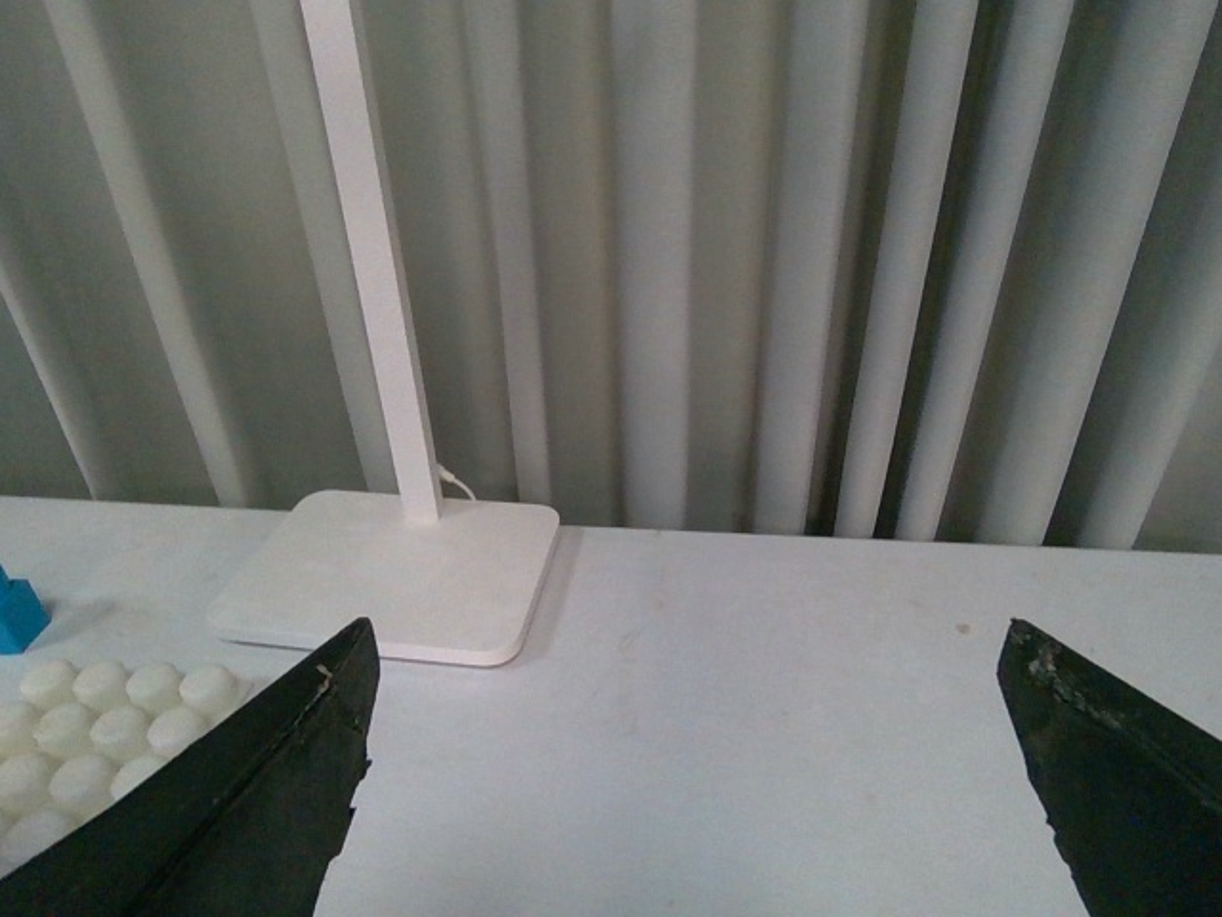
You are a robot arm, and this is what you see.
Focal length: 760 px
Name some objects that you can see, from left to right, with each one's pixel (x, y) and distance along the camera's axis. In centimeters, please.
blue plastic object: [23, 618], 45.5 cm
white lamp stand: [438, 579], 49.2 cm

